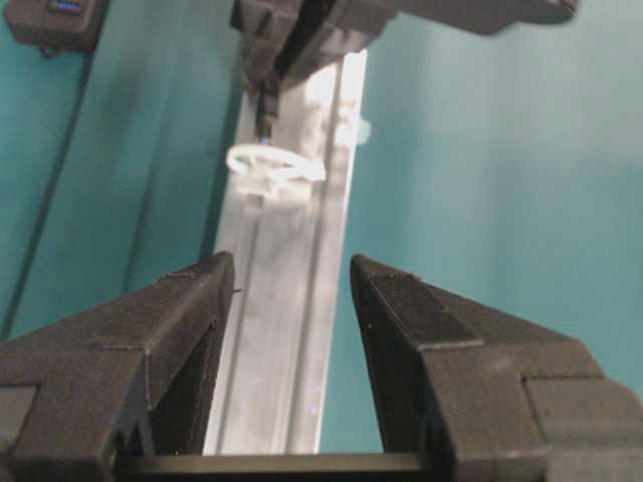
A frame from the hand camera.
Prompt: what is distance between the surface at column 154, row 320 and the surface at column 145, row 82
Round it. Don't use digits.
Response: twenty-eight centimetres

Prompt: Distance of the surface at column 68, row 255 relative to the surface at column 231, row 72? Round it. Don't use digits.
Response: thirteen centimetres

Prompt: i need the depth for the surface at column 68, row 255
Round it. Don't use digits.
Response: thirty-one centimetres

